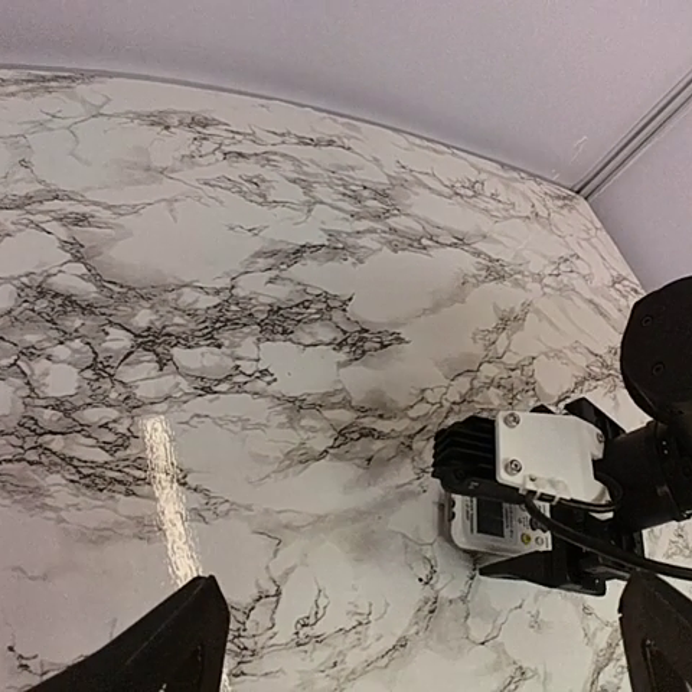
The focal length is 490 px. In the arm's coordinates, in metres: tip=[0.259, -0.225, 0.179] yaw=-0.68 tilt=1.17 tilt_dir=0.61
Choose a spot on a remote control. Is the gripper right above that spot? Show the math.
Remote control: at (496, 522)
Going straight down, the gripper lands at: (239, 640)
Error right in the picture ≈ 0.152 m
Error up in the picture ≈ 0.090 m
Picture right, in the arm's axes = (cos(yaw), sin(yaw)) = (cos(-0.68), sin(-0.68)) = (0.778, -0.629)
Picture up, in the arm's axes = (-sin(yaw), cos(yaw)) = (0.629, 0.778)
Move = error right × picture right + error up × picture up = 0.152 × (0.778, -0.629) + 0.090 × (0.629, 0.778) = (0.175, -0.026) m
Goal = tip + move = (0.259, -0.225) + (0.175, -0.026) = (0.434, -0.251) m
Distance to move = √(0.175² + (-0.026)²) = 0.177 m
Lined up (within 0.02 m)? 0.177 ≥ 0.02, so no
